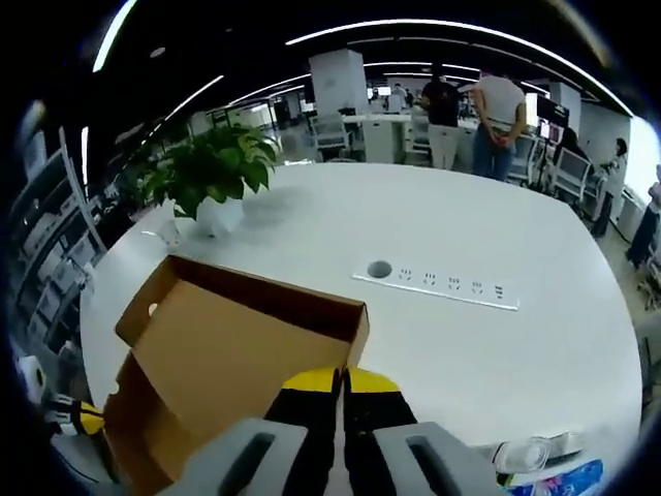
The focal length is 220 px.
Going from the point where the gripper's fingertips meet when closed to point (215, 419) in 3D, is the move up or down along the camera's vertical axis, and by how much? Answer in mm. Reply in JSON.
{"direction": "down", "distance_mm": 71}

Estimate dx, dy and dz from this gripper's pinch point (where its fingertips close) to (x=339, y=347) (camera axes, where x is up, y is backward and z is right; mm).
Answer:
(-8, -33, -12)

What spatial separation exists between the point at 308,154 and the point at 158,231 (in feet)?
12.361

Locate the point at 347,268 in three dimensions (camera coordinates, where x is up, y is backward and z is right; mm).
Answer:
(-5, -387, 13)

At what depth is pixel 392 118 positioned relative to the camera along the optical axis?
2.419 meters

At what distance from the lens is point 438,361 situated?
0.781 ft

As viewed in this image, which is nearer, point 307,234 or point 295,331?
point 295,331

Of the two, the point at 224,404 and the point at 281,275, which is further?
the point at 281,275

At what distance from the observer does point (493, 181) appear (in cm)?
62.6

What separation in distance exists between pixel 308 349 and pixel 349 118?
3.301 m

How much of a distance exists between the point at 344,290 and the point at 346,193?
1.214 feet

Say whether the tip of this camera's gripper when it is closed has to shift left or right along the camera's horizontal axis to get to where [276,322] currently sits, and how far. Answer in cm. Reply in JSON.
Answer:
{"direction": "left", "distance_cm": 6.8}

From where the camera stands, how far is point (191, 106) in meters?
3.608

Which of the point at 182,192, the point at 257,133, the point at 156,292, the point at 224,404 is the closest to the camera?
the point at 224,404

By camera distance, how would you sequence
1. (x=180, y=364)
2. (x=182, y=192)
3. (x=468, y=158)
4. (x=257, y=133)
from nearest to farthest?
(x=180, y=364), (x=182, y=192), (x=257, y=133), (x=468, y=158)

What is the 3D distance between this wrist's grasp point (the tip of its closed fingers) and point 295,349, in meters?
0.062

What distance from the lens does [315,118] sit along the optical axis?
2.598m

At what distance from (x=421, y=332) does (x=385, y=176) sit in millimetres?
588

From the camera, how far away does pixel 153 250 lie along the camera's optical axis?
58.6 centimetres

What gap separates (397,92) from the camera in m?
3.916

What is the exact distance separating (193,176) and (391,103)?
509.5 centimetres

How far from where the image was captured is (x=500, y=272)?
12.72 inches

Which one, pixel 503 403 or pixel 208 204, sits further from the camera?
pixel 208 204

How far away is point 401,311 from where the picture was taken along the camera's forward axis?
304 millimetres

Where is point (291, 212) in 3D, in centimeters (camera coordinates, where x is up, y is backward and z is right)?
(14.6, -58.1, -13.2)

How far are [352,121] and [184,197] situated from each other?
290.8 centimetres

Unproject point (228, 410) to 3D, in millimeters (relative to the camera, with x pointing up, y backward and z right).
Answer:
(-117, -131, -89)
